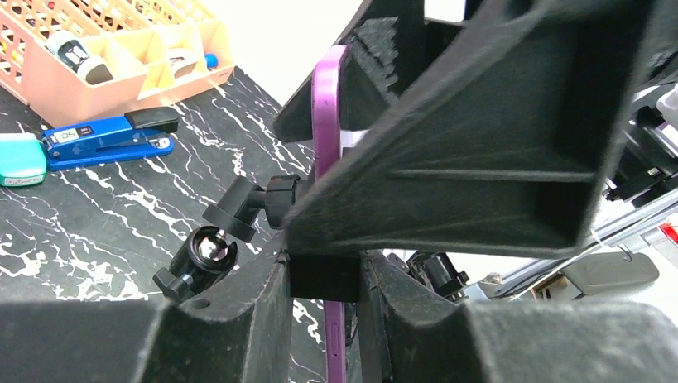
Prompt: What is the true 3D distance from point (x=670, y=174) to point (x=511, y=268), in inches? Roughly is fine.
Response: 19

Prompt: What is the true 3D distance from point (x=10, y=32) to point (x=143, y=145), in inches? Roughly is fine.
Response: 7

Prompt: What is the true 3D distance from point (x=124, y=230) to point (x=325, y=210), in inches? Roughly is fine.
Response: 14

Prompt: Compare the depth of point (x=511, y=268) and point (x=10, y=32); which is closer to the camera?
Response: point (x=10, y=32)

